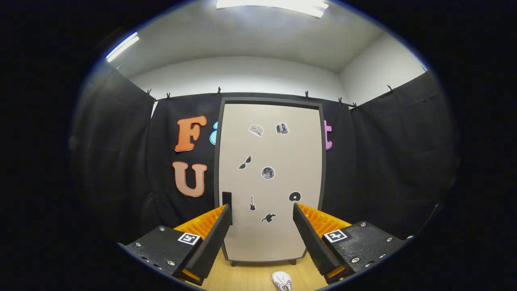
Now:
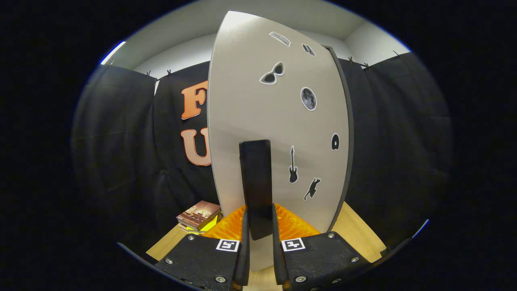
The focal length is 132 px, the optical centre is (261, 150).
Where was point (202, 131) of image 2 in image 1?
[194, 166]
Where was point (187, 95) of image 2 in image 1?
[182, 127]
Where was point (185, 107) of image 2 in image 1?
[179, 139]
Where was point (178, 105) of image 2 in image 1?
[172, 134]
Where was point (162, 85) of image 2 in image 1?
[160, 108]
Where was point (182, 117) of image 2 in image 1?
[176, 149]
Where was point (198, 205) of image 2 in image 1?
hidden
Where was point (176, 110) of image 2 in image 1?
[170, 139]
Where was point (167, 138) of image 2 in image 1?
[158, 162]
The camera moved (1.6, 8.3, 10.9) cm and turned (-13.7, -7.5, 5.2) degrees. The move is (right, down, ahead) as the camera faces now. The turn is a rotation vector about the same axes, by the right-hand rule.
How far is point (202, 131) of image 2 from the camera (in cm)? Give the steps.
Same point in image 1: (194, 166)
Lens distortion: too large to triangulate
Depth ≈ 76.7 cm
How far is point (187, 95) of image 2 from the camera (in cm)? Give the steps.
Same point in image 1: (182, 127)
Lens distortion: too large to triangulate
Depth ≈ 75.2 cm
